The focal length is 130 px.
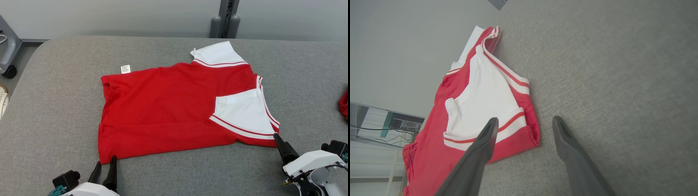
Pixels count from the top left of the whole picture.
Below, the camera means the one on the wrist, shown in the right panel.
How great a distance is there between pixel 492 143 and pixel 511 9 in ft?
0.718

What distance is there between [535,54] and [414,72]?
0.778 meters

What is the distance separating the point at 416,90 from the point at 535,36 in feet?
2.924

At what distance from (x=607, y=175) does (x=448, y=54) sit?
2.384 feet

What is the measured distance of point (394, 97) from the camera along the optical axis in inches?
30.27

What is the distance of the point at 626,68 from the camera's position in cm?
7.7

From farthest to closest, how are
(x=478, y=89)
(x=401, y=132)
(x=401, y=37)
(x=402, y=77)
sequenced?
(x=401, y=132), (x=402, y=77), (x=401, y=37), (x=478, y=89)

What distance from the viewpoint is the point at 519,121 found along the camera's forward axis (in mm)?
111

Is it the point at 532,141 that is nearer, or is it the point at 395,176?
the point at 532,141

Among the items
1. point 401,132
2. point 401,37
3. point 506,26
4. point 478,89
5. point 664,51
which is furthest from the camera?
point 401,132

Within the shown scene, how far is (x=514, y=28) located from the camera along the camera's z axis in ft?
0.623

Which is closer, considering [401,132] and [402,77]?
[402,77]

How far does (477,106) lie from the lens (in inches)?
6.32

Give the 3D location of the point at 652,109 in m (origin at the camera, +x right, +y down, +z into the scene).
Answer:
(0.064, 0.006, 0.064)

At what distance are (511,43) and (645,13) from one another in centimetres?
13.6

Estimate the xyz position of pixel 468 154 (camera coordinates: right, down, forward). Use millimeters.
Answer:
(-28, 30, 69)

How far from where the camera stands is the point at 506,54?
177mm

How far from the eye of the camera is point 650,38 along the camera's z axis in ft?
0.234

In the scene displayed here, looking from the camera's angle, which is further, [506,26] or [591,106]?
[506,26]

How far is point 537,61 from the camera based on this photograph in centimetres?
13.1

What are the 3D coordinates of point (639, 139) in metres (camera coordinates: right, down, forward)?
(0.058, 0.021, 0.064)

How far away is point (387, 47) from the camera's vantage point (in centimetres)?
54.5

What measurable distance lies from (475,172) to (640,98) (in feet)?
0.306
